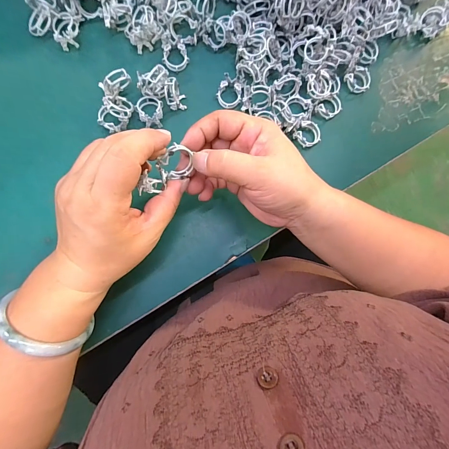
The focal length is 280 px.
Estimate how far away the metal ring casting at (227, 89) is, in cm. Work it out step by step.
Edges: (227, 72), (227, 108)
Actual size: about 3.9 cm
Size in pixels = 108 - 72 = 36 px
Distance = focal length * actual size / size in pixels = 280 * 3.9 / 36 = 30.3 cm
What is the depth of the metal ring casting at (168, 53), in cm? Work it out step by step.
Edges: (178, 42), (178, 72)
Actual size: about 3.1 cm
Size in pixels = 72 - 42 = 30 px
Distance = focal length * actual size / size in pixels = 280 * 3.1 / 30 = 28.9 cm
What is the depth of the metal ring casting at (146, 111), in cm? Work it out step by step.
Edges: (148, 96), (148, 127)
Actual size: about 3.2 cm
Size in pixels = 127 - 96 = 31 px
Distance = focal length * actual size / size in pixels = 280 * 3.2 / 31 = 28.9 cm
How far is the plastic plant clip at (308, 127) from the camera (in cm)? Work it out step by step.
Edges: (306, 120), (306, 148)
Actual size: about 3.0 cm
Size in pixels = 148 - 120 = 28 px
Distance = focal length * actual size / size in pixels = 280 * 3.0 / 28 = 30.0 cm
